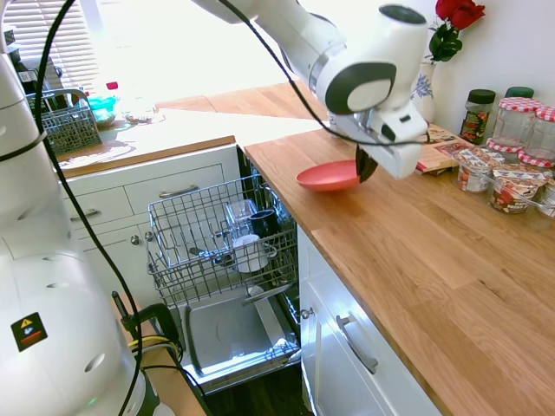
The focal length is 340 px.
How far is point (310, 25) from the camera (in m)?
0.501
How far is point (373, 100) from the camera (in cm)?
48.8
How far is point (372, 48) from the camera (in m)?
0.452
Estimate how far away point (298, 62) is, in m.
0.512
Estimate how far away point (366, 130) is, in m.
0.625
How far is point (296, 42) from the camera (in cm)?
50.9
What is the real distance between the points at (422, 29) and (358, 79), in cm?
11.4
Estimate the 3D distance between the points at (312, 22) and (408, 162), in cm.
27.3
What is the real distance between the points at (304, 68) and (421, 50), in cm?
16.8
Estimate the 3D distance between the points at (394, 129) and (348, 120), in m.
0.139
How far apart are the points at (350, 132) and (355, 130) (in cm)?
1.6
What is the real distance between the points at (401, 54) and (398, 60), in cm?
0.9
